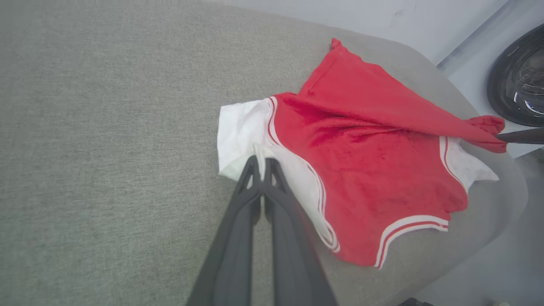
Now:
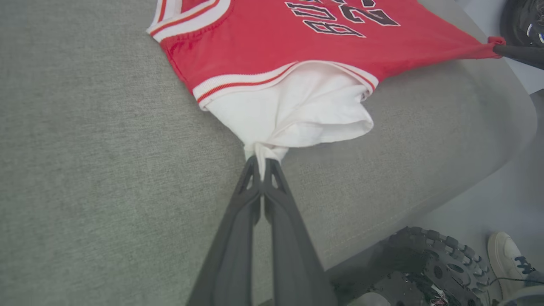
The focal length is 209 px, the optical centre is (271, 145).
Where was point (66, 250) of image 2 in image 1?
out of view
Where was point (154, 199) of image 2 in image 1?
[130, 282]
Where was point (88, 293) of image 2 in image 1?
out of view
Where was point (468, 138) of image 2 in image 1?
[456, 214]
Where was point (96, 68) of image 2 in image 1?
[96, 142]
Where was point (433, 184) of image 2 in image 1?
[421, 264]
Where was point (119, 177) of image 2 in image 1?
[99, 257]
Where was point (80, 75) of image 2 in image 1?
[80, 149]
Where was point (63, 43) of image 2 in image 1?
[70, 116]
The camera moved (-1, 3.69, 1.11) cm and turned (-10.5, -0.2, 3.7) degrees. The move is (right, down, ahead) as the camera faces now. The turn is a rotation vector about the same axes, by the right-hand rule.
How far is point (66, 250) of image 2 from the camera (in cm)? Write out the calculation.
Same point in image 1: out of view, so can't triangulate
Estimated depth ~ 12.0 cm
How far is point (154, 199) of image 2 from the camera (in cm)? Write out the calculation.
Same point in image 1: (130, 282)
Lens distortion: too large to triangulate
Estimated depth ~ 14.3 cm
